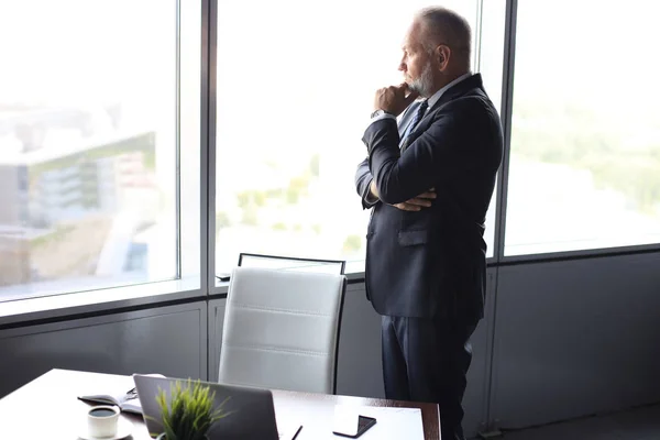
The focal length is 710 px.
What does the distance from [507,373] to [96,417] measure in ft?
8.07

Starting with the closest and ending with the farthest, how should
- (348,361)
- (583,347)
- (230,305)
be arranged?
(230,305)
(348,361)
(583,347)

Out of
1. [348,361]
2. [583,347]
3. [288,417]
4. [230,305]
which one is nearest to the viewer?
[288,417]

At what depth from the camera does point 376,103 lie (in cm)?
245

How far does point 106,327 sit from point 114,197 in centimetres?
50

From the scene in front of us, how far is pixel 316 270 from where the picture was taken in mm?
3146

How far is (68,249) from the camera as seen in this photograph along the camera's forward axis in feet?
8.79

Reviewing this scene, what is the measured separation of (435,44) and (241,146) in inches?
38.4

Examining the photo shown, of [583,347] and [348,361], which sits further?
[583,347]

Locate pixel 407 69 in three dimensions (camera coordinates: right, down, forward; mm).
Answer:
(273, -528, 2512)

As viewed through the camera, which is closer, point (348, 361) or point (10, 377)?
point (10, 377)

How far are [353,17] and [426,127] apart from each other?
98 centimetres

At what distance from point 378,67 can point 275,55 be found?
0.52 meters

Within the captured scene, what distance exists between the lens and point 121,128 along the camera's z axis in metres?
2.74

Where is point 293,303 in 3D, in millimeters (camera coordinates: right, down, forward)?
(-123, 277, 2385)

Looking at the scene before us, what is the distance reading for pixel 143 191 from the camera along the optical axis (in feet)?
9.23

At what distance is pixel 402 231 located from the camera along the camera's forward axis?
95.1 inches

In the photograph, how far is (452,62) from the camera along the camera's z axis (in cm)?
243

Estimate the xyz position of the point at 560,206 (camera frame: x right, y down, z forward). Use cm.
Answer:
(123, -7, 380)

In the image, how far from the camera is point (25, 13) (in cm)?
249

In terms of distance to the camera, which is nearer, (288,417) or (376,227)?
(288,417)

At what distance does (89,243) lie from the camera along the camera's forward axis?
2725 mm

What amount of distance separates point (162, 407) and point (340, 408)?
61 cm
